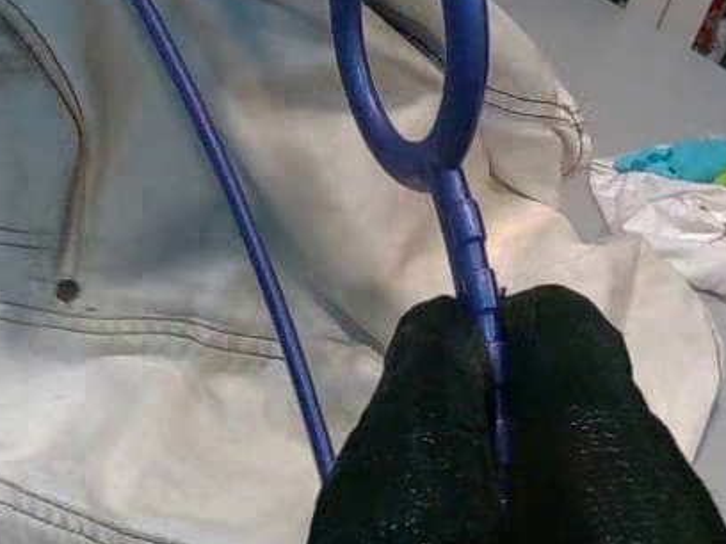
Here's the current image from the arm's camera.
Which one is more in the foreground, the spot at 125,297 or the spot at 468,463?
The spot at 468,463.

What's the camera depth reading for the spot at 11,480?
22.9 cm.

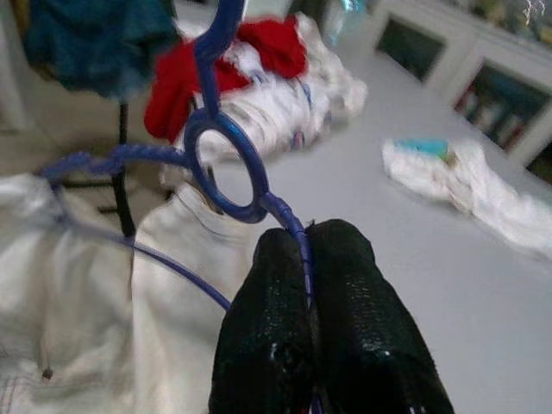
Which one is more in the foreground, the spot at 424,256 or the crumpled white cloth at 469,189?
The spot at 424,256.

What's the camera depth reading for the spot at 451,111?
93.9 cm.

